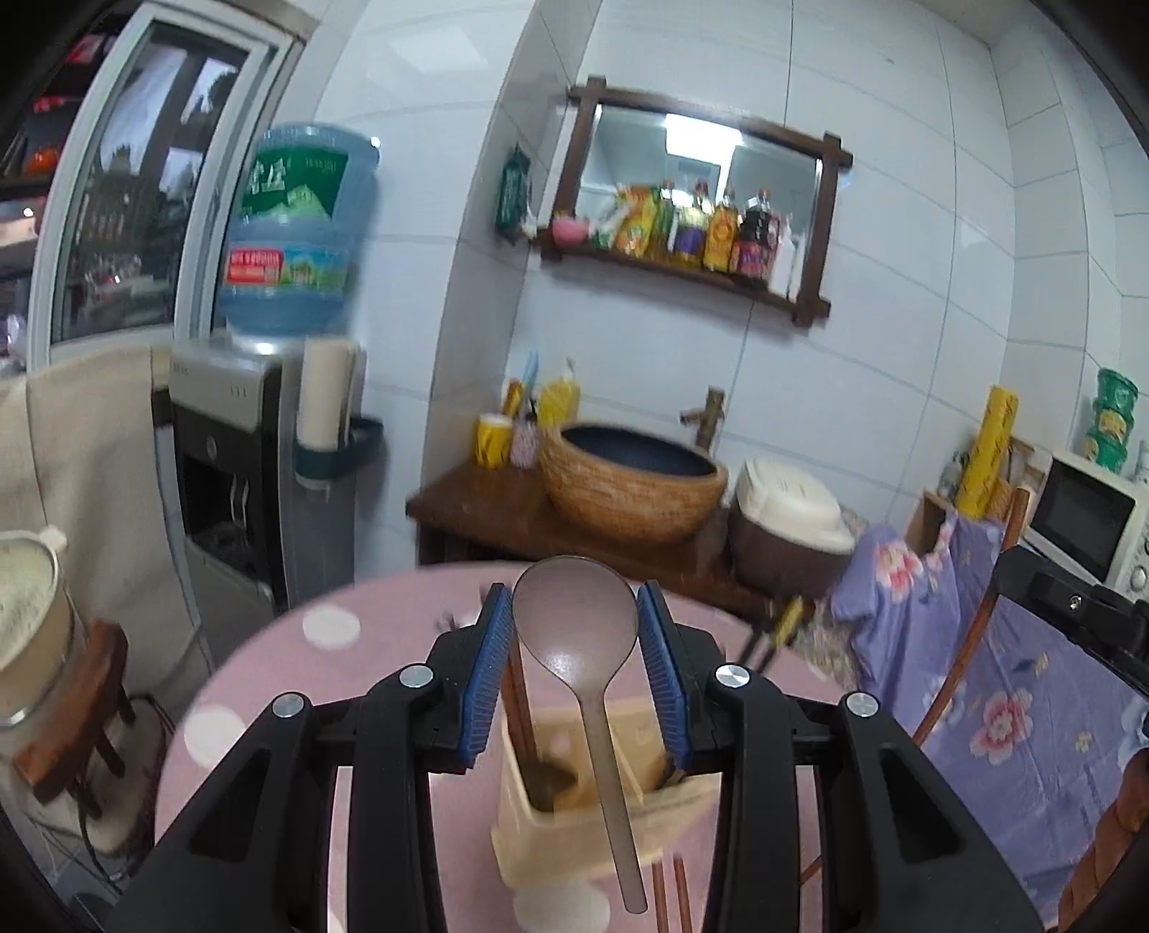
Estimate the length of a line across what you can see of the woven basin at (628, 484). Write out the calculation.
True span: about 34.3 cm
Edges: (540, 462), (716, 506)
Span in pixels = sqrt((716 - 540)^2 + (506 - 462)^2) = 181 px
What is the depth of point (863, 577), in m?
0.68
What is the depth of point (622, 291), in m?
1.03
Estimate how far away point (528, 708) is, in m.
0.21
